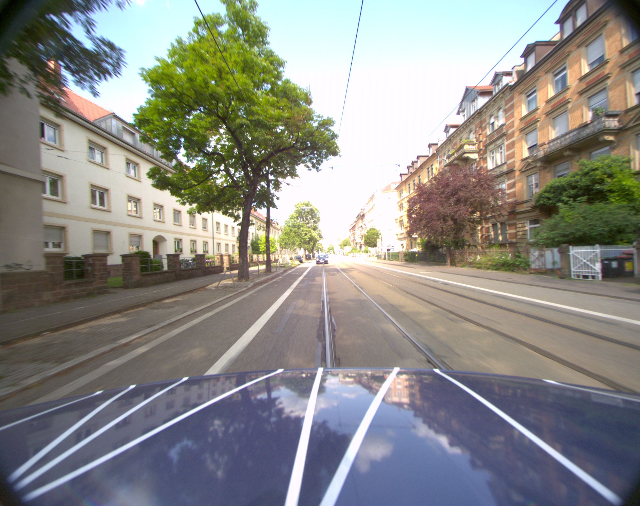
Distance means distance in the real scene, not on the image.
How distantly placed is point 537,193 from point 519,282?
11.2 meters

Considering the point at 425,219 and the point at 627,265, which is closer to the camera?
the point at 627,265

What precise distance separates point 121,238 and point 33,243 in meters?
11.5

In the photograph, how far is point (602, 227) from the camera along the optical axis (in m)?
11.0

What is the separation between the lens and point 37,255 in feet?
23.2

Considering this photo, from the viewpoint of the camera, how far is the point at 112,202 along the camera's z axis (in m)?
16.1

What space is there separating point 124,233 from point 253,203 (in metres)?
10.8

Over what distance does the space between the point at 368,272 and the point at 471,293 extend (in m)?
9.52

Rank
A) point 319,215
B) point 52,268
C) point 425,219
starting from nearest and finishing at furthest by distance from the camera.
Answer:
1. point 52,268
2. point 425,219
3. point 319,215

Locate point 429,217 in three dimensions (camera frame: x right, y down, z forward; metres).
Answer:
(9.07, -3.16, 18.91)

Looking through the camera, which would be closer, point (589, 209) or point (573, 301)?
point (573, 301)

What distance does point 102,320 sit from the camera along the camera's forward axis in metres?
6.10

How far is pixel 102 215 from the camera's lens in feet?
50.3

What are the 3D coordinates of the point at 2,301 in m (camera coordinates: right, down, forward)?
(-8.83, 1.28, 6.21)

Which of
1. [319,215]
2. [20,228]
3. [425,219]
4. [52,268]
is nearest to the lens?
[20,228]

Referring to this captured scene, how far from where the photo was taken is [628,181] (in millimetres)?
11543

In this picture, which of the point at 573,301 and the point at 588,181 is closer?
the point at 573,301

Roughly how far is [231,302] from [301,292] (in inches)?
115

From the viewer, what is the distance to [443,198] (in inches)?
758

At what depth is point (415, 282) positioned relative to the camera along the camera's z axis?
11.8 meters

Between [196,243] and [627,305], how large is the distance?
31.0 m

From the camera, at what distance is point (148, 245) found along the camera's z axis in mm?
19309

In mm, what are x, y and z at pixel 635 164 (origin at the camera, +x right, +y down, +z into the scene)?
(17079, -4947, 12210)
